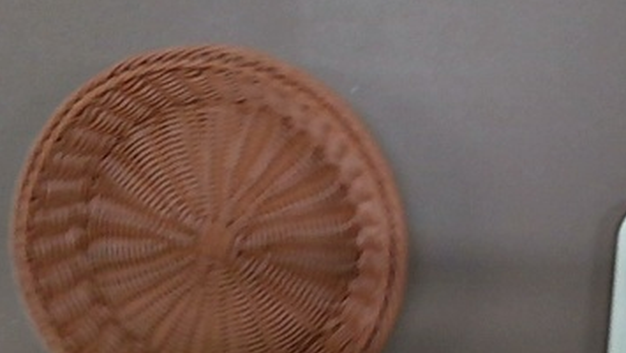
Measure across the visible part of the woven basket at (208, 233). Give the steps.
True size ≈ 29.0 cm
Opposite edges: (14, 244), (406, 244)
Size in the image = 406 - 14 = 392 px
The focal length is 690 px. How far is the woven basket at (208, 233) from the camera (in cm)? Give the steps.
Depth = focal length · true size / size in the image = 690 · 29.0 / 392 = 51.0 cm
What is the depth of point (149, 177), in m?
0.54
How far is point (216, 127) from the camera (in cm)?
52.5
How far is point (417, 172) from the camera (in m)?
0.54
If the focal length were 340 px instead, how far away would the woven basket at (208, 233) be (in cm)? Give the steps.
Depth = focal length · true size / size in the image = 340 · 29.0 / 392 = 25.2 cm
